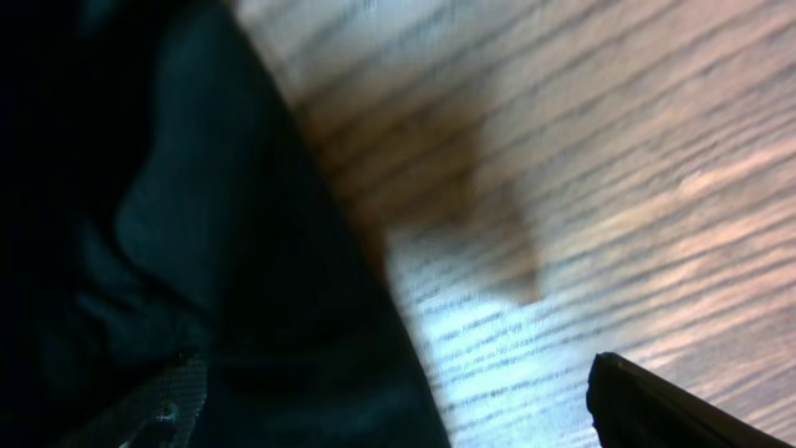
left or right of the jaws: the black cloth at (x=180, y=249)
left
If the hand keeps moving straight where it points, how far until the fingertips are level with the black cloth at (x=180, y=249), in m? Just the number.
0.020
